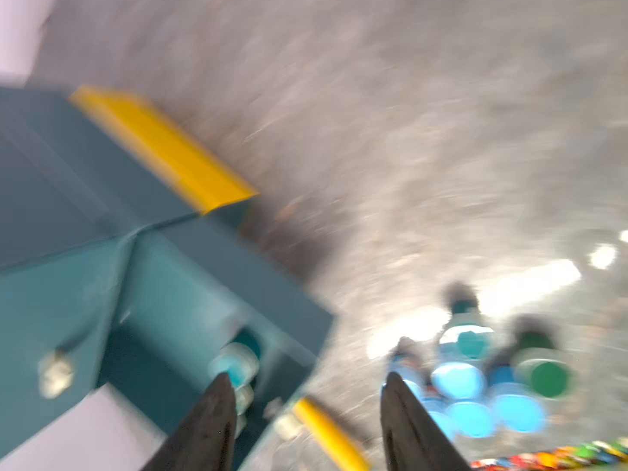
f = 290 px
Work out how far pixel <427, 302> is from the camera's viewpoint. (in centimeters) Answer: 27.5 centimeters
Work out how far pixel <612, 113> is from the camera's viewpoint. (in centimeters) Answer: 19.6 centimeters
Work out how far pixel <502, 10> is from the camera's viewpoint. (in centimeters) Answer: 20.4 centimeters
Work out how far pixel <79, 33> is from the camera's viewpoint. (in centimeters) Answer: 36.6 centimeters
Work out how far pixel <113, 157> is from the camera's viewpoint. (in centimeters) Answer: 23.6 centimeters
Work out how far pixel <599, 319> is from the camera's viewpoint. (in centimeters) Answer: 22.7 centimeters
